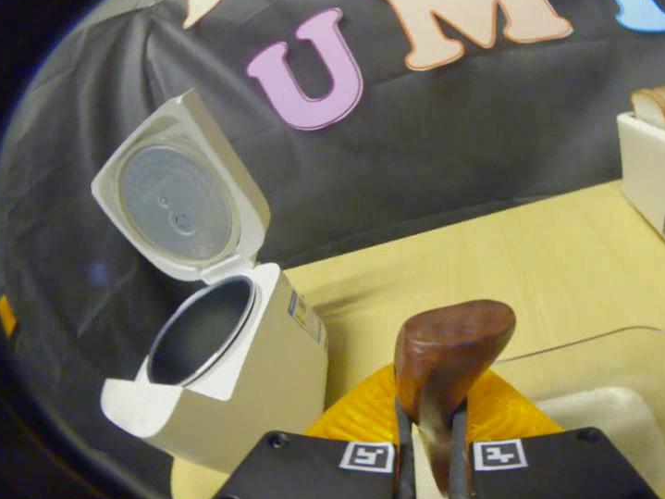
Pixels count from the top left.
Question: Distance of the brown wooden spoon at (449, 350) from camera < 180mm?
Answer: yes

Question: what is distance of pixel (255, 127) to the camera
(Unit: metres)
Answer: 0.714m

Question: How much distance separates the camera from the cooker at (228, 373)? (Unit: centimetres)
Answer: 21.1cm

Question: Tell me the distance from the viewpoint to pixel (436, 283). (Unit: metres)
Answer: 0.414m

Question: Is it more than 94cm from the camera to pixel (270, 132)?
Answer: no

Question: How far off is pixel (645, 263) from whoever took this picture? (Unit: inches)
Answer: 8.1in

